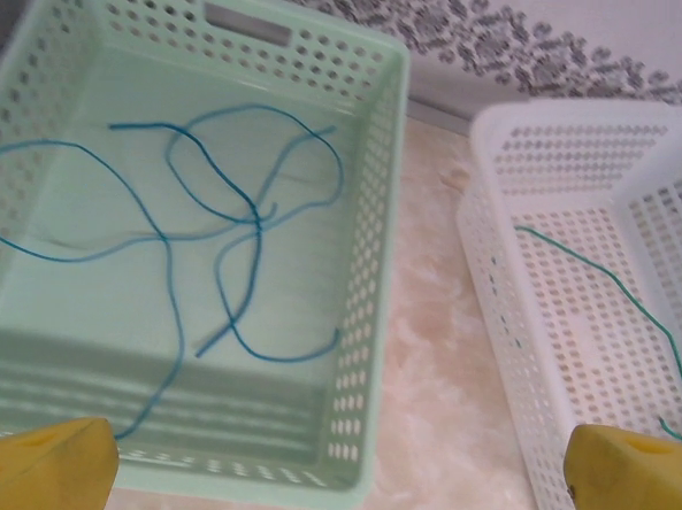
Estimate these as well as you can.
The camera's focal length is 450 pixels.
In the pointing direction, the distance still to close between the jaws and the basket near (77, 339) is 0.18 metres.
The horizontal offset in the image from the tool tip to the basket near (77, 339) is 0.18 metres to the left.
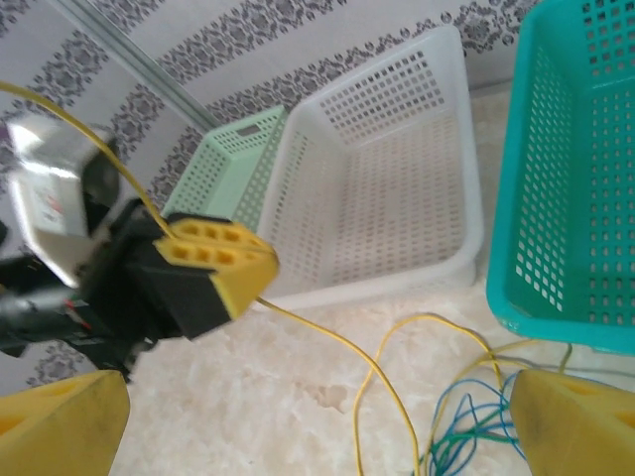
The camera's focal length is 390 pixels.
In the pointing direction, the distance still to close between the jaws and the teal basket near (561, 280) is 0.21 metres.
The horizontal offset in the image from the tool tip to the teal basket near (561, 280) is 0.20 metres to the right.
